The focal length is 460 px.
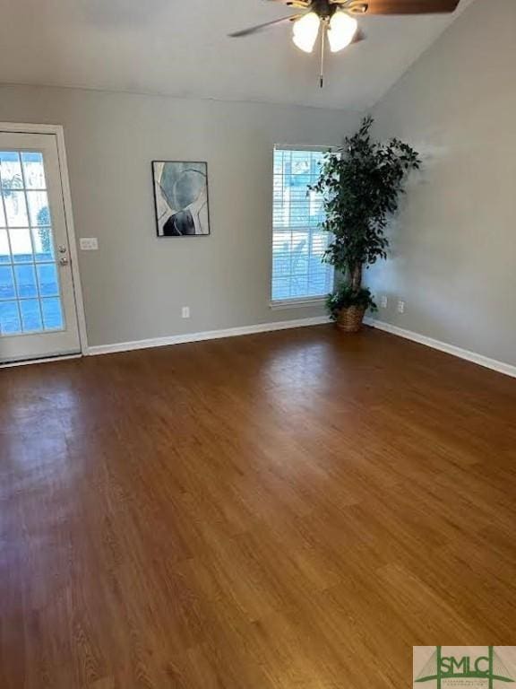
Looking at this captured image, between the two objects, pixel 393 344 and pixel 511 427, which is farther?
pixel 393 344

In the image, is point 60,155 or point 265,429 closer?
point 265,429

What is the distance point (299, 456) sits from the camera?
284 centimetres

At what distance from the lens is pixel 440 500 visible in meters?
2.42

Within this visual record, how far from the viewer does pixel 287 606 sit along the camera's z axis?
1789 mm

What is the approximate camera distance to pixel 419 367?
4324 millimetres

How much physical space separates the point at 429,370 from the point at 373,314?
1595 millimetres

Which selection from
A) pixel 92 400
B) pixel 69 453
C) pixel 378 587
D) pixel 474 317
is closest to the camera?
pixel 378 587

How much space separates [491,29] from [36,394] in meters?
4.82

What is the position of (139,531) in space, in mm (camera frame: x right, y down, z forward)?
(-565, 889, 2201)

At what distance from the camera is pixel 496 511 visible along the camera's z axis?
2326mm

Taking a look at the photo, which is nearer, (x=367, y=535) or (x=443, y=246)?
(x=367, y=535)

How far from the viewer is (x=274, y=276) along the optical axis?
539cm

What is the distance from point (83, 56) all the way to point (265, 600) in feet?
13.3

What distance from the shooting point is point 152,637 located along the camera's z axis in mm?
1666

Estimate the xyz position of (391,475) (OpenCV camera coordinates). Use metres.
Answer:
(0.77, 0.75, 2.65)

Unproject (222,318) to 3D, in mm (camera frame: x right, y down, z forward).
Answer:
(-399, -298, 5219)

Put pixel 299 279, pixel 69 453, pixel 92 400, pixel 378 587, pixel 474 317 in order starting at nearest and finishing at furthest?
pixel 378 587, pixel 69 453, pixel 92 400, pixel 474 317, pixel 299 279

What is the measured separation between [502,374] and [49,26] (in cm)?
456

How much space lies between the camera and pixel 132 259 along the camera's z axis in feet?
15.2

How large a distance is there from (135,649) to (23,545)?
827mm

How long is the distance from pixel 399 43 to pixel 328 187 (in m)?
1.44

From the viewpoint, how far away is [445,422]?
327 centimetres
